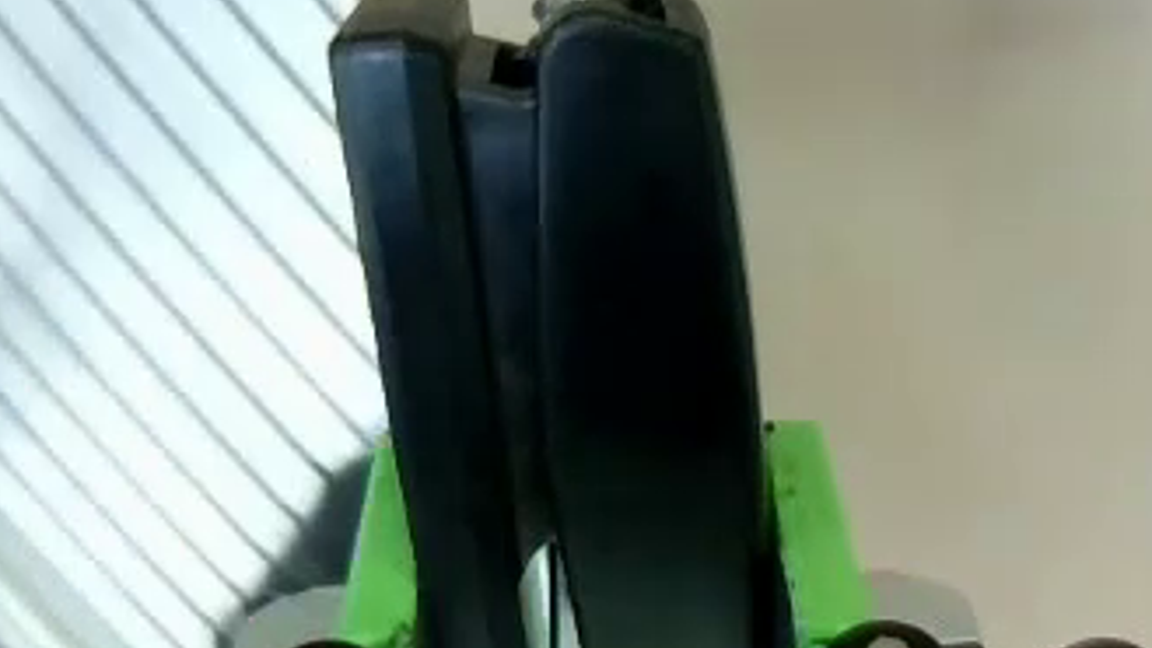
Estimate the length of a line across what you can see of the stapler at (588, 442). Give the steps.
Actual size ≈ 3.4 cm
Opposite edges: (396, 472), (760, 416)
Size in the image = √((760 - 396)² + (472 - 416)²) = 368 px
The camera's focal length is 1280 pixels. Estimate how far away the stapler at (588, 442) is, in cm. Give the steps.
Distance from the camera = focal length · actual size / size in the image = 1280 · 3.4 / 368 = 11.8 cm
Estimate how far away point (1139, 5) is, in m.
0.26
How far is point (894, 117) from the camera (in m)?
0.28
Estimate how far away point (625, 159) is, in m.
0.11
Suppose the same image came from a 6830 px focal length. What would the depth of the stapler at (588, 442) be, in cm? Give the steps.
Distance from the camera = focal length · actual size / size in the image = 6830 · 3.4 / 368 = 63.1 cm
